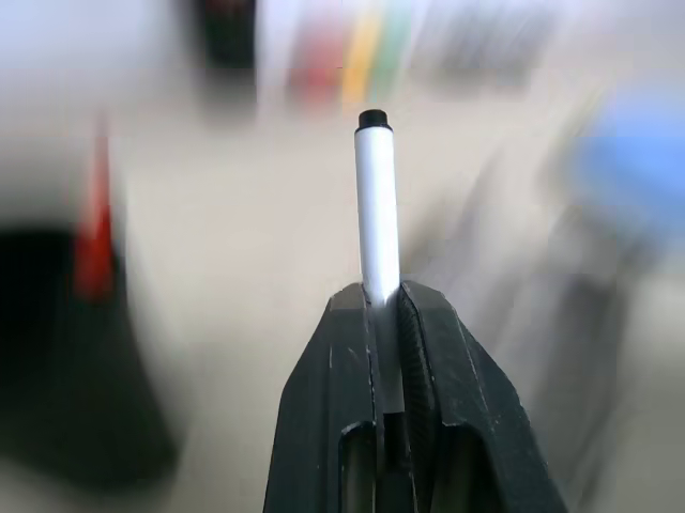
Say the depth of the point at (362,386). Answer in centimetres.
Seen from the camera, the point at (362,386) lies at a depth of 6.2 cm.
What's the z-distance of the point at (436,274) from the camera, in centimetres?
Seen from the camera, the point at (436,274) lies at a depth of 26.7 cm.
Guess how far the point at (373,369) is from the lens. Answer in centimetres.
In this image, the depth of the point at (373,369) is roughly 6.6 cm.
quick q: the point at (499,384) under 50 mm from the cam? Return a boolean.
false
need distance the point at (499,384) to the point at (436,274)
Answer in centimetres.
The Euclidean distance from the point at (499,384) to the point at (436,274) measures 20.6 cm.
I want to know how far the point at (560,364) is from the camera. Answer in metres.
From the viewpoint of this photo, the point at (560,364) is 0.221 m away.
